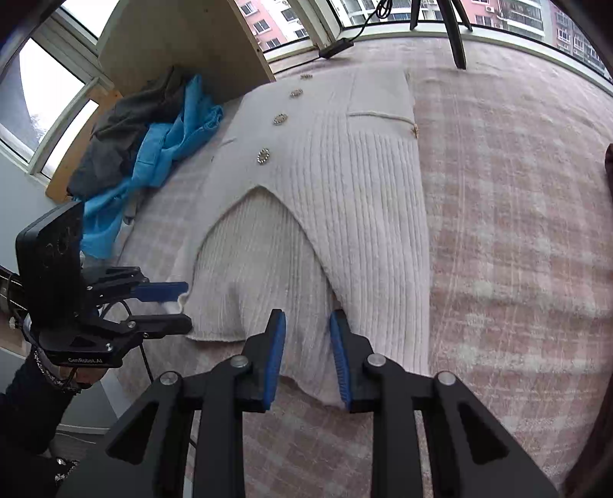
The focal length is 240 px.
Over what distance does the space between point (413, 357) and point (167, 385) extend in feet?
0.385

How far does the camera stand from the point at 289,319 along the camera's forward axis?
134mm

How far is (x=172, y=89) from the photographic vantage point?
315 millimetres

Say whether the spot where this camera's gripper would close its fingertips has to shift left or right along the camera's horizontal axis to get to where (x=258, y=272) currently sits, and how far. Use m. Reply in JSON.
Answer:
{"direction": "left", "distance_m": 0.033}

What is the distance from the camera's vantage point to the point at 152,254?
1.021 feet

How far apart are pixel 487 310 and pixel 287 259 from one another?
14.0 cm

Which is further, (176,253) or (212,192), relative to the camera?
(176,253)

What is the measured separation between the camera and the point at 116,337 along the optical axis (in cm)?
12.0

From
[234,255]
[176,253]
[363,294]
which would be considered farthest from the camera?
[176,253]

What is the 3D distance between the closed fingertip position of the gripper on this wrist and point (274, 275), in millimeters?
36

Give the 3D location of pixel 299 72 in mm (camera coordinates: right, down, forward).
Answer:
(-14, -330, 332)

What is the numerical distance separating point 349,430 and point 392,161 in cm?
18.8

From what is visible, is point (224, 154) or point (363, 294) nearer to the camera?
point (363, 294)

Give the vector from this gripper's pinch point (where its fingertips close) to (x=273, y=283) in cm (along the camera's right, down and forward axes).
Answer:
(-2.2, -1.9, 1.5)

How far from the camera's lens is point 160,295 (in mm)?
177

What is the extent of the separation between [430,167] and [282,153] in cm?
12.3

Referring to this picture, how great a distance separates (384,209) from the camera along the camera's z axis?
0.132m

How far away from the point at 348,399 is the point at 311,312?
0.064 metres

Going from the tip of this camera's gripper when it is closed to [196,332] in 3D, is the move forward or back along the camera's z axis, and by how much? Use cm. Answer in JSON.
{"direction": "forward", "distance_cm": 3.7}

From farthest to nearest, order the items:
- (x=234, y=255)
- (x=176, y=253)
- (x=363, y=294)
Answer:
1. (x=176, y=253)
2. (x=234, y=255)
3. (x=363, y=294)

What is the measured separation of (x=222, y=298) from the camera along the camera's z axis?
161 mm

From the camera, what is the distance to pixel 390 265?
12.2 centimetres

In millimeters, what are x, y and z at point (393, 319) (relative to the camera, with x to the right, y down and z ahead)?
(45, 34, 116)

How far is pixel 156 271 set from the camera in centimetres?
28.9

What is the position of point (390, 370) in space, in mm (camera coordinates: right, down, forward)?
(29, 40, 72)

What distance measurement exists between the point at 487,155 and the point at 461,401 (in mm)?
204
